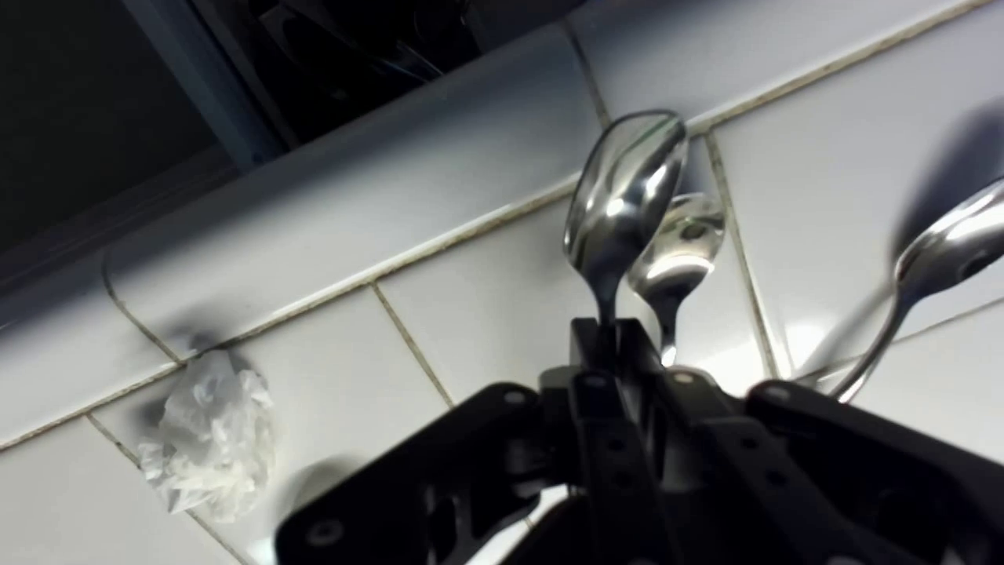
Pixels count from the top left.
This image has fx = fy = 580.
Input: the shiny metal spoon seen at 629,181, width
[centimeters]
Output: 2.3 centimeters
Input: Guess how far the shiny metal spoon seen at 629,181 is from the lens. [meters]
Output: 0.145 meters
